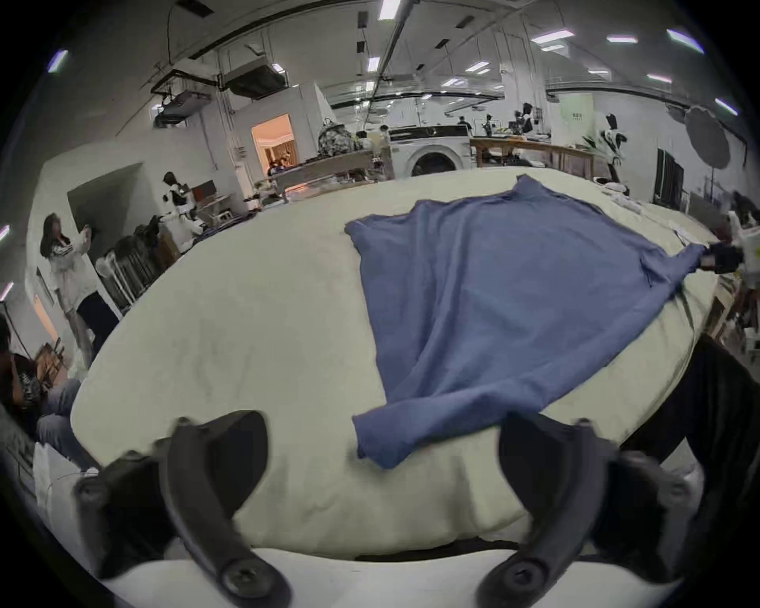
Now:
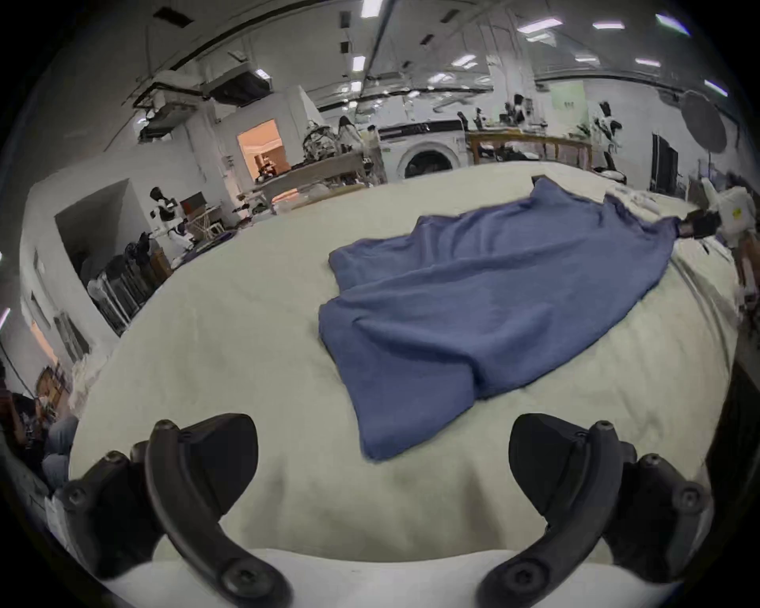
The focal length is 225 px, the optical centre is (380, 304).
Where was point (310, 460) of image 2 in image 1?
[324, 327]
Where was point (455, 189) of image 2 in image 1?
[449, 184]
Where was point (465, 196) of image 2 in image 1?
[455, 189]
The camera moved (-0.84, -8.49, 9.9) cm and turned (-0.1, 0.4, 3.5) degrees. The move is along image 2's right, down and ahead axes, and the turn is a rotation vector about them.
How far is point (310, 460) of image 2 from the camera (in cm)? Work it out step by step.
Match in image 1: (324, 327)
Lens distortion: too large to triangulate
Estimated depth ≈ 13.3 cm
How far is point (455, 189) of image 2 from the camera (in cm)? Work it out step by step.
Match in image 1: (449, 184)
Lens distortion: too large to triangulate
Estimated depth ≈ 50.5 cm
